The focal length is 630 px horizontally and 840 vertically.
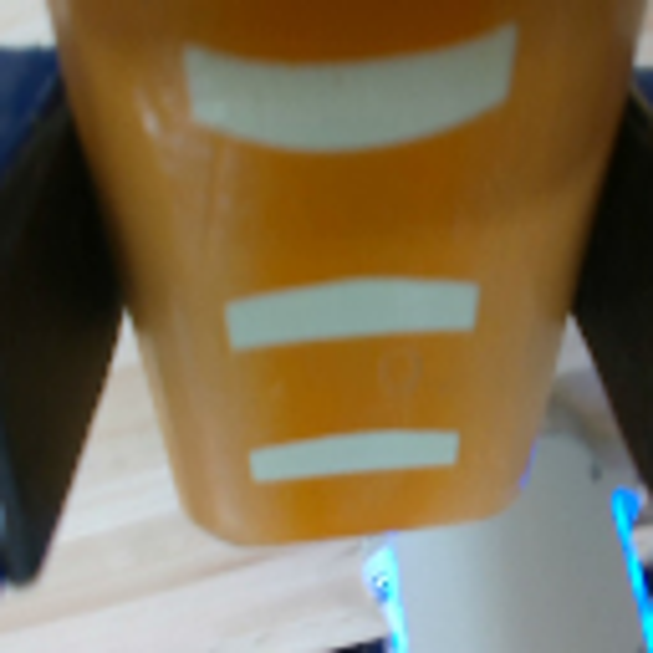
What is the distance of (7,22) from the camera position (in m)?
0.25

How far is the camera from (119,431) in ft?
1.25
